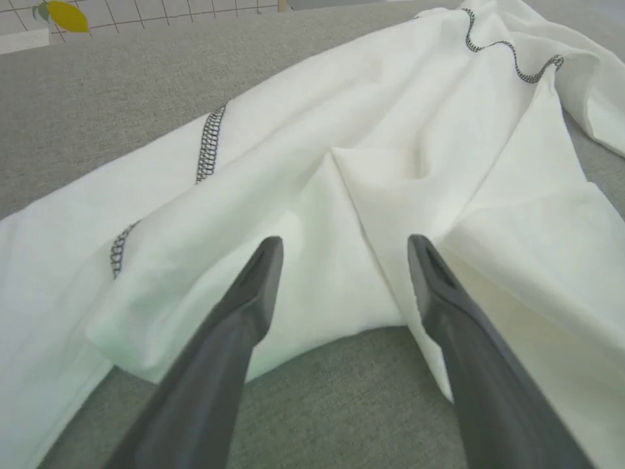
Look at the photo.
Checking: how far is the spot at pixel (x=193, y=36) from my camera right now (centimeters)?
I'd say 24.4 centimeters.

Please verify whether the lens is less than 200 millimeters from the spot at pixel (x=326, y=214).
yep

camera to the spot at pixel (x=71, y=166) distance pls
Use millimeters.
Maybe 166 millimeters.

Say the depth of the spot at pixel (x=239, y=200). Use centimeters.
Approximately 13.7 centimeters.

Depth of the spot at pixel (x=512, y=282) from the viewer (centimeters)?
Depth: 12.6 centimeters.

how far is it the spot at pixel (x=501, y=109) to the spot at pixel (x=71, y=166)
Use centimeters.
approx 27.1 centimeters

